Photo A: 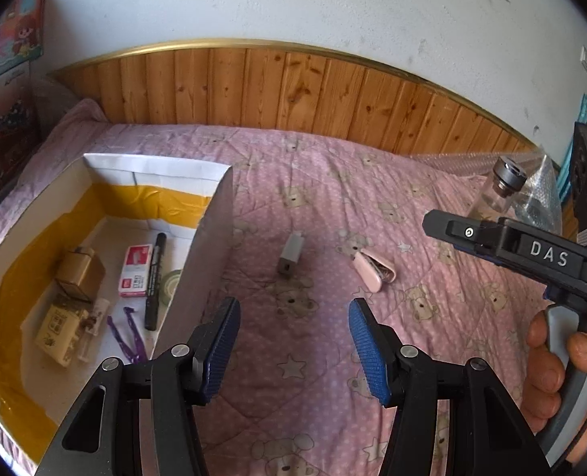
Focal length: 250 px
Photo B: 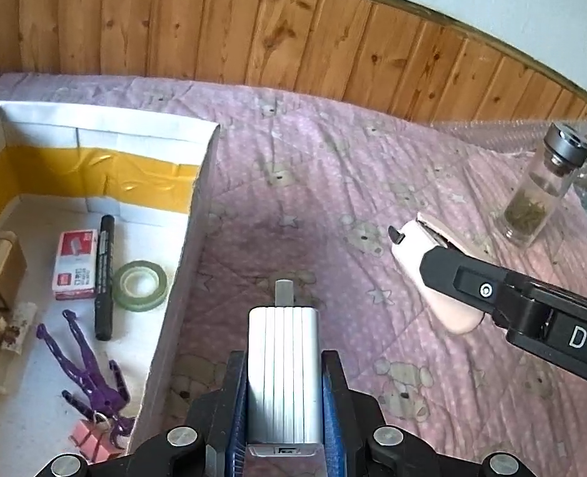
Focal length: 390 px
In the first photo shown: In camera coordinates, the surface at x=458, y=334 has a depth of 26.6 cm.
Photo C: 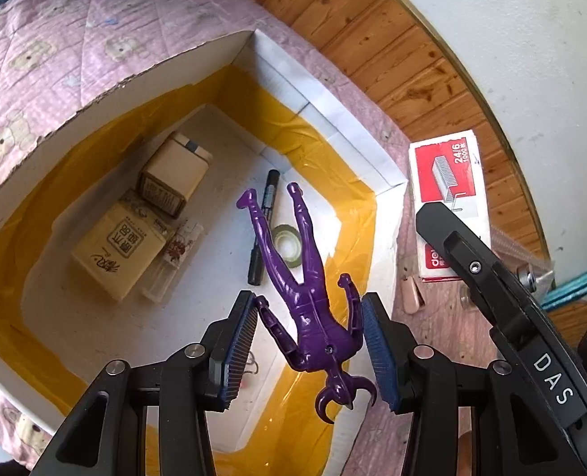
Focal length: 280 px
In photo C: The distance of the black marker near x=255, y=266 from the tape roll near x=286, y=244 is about 5.1 cm.
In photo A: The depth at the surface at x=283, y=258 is 28.5 cm.
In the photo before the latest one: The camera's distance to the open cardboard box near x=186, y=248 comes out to 20.5 cm.
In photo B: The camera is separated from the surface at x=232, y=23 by 57.2 cm.
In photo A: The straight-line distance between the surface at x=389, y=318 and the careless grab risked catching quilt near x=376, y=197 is 24.5 cm.
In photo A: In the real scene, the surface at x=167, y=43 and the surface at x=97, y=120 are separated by 32.7 cm, point to point.
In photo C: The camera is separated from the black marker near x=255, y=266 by 25.8 cm.
